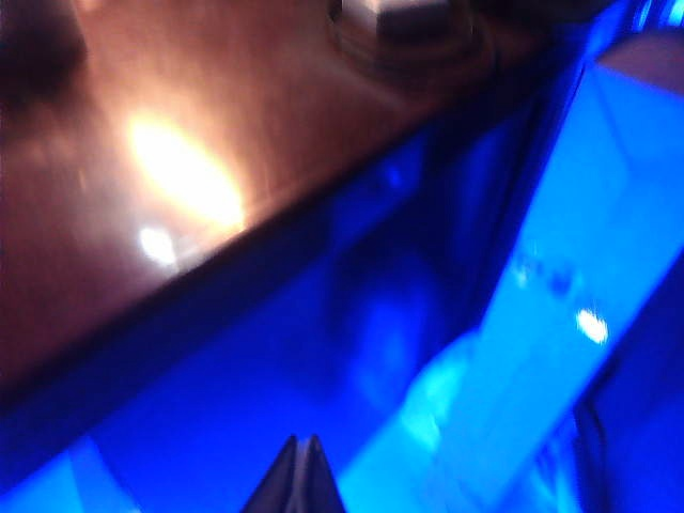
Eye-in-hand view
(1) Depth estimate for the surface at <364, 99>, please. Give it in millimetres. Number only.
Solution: 368
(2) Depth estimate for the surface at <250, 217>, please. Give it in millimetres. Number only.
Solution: 269
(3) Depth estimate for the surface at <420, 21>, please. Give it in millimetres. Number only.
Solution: 448
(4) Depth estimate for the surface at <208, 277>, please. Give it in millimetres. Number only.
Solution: 248
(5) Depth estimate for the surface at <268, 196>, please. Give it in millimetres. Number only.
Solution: 283
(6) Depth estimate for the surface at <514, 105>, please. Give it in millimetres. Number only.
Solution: 448
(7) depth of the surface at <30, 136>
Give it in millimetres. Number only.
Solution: 322
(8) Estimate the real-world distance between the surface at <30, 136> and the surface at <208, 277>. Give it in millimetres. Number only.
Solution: 181
